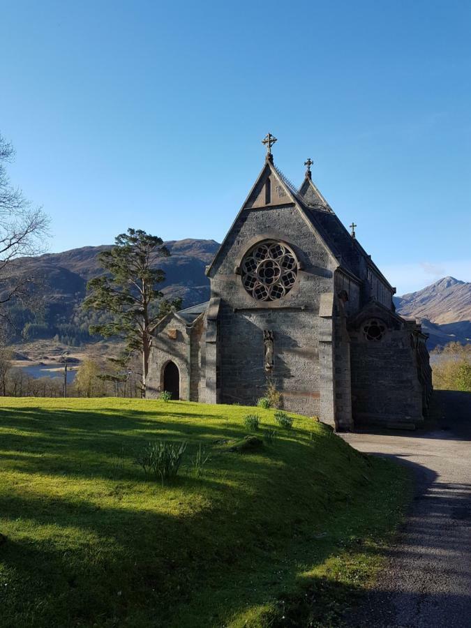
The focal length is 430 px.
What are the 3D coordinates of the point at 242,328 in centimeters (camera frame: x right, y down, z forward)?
(46, 94, 2842)

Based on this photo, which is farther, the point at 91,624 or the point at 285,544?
the point at 285,544

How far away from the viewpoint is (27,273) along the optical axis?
839 inches

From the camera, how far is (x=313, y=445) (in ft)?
46.6

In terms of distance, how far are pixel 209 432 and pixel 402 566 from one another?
737 centimetres

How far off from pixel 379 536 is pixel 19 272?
19.7 metres

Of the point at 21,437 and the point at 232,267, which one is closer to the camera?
the point at 21,437

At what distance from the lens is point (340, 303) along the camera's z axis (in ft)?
86.2

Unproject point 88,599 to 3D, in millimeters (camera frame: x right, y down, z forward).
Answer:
(-1791, 3467, 5250)

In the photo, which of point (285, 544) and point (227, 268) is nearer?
point (285, 544)

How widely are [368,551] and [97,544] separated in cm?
529

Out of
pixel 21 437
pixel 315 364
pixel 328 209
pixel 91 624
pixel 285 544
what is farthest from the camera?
pixel 328 209

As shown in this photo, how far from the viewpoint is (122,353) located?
4138cm

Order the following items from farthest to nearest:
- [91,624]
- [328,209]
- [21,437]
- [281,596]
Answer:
1. [328,209]
2. [21,437]
3. [281,596]
4. [91,624]

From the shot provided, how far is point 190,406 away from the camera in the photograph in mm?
20250

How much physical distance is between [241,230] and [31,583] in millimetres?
25861

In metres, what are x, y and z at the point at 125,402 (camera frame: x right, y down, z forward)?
(-5.18, 4.21, 20.42)

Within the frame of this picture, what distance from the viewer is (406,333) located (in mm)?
26359

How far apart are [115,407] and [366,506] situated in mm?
11293

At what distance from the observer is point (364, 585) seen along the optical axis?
698 cm

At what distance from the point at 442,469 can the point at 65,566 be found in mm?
15078

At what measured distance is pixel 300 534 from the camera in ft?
29.0

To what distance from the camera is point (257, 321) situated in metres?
28.0
